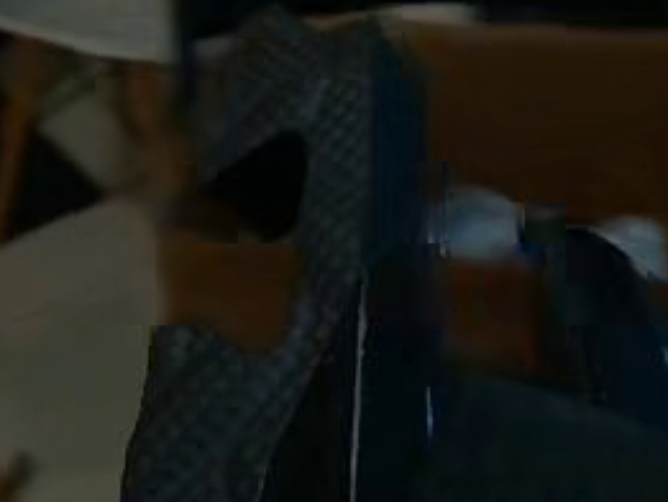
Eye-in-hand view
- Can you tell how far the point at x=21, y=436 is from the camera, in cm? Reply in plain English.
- 115 centimetres, roughly.
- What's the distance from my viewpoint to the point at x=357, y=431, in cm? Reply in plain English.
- The depth is 7 centimetres.
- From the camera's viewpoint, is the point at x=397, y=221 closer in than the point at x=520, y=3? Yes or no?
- yes
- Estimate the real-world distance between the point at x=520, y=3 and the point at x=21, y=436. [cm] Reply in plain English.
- Close to 71 centimetres.
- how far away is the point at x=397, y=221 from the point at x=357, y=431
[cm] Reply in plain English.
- My estimate is 3 centimetres.
